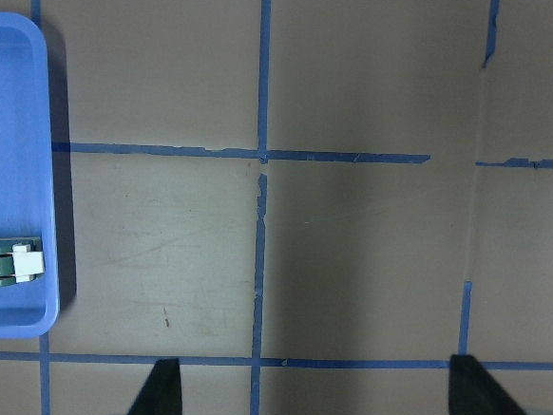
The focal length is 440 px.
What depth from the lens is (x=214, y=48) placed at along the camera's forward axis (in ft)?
1.53

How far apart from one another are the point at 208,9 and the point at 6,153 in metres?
0.27

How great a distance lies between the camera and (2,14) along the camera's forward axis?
428mm

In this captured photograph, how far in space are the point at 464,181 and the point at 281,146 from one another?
20.7 cm

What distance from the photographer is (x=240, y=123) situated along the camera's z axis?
0.48 meters

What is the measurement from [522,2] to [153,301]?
519mm

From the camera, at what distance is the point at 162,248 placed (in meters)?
0.49

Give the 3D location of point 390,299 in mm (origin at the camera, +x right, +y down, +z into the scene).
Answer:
(131, 106, 505)

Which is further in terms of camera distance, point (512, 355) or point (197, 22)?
point (512, 355)

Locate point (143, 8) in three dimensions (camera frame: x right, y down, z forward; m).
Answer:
(-0.138, -0.208, 0.459)

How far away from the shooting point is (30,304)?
1.607 feet

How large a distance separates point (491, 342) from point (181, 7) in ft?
1.68

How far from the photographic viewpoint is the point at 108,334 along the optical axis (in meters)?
0.50

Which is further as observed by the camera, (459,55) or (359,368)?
(359,368)

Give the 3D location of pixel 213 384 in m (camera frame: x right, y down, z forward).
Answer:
(-0.073, 0.205, 0.511)

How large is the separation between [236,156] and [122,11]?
0.19m

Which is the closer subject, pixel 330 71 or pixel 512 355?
pixel 330 71

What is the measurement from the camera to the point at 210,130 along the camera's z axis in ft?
1.56

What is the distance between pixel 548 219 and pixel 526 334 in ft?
0.45

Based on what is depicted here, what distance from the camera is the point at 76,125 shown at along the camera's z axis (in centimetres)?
47.2

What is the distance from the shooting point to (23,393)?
1.658 ft
